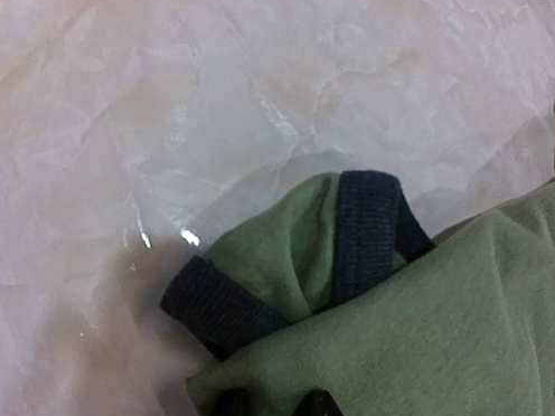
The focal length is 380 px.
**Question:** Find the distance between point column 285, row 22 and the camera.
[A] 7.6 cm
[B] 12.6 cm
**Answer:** [B] 12.6 cm

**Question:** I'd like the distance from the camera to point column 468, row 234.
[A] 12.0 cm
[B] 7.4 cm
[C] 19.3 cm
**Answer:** [A] 12.0 cm

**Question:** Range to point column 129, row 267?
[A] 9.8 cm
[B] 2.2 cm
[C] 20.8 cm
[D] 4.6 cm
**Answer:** [A] 9.8 cm

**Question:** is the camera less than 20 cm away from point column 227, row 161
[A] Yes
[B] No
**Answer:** [A] Yes

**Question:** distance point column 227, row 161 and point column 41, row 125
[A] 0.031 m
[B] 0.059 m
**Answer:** [B] 0.059 m

